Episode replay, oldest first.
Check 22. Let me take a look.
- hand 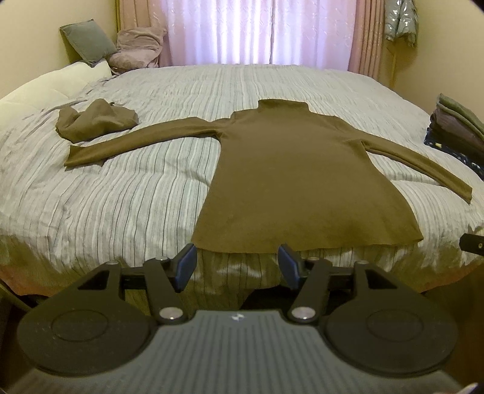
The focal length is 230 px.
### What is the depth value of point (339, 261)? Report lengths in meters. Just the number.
0.318

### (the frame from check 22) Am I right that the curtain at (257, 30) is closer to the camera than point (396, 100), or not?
No

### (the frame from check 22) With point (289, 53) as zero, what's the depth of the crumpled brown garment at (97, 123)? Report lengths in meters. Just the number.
-1.240

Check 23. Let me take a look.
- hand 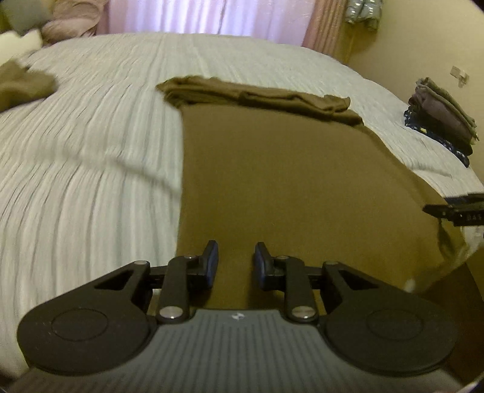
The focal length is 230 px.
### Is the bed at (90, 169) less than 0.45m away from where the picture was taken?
Yes

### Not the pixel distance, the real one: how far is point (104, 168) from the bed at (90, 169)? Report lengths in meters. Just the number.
0.015

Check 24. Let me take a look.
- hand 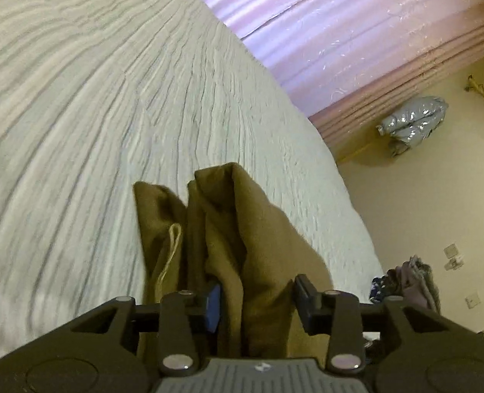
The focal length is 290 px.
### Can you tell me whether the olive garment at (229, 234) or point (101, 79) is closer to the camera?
olive garment at (229, 234)

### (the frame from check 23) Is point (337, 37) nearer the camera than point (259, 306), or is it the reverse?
point (259, 306)

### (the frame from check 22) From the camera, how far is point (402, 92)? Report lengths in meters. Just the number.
1.728

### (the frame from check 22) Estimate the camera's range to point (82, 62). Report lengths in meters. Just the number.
1.038

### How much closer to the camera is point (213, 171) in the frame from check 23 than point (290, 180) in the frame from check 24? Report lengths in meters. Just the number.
0.443

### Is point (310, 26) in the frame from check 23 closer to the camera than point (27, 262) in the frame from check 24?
No

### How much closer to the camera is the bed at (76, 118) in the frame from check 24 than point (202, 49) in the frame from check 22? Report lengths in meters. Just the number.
1.570

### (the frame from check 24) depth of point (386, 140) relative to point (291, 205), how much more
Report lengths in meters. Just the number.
1.645

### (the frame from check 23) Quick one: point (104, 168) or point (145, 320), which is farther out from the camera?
point (104, 168)

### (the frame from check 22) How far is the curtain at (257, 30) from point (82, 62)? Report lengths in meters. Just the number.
1.479

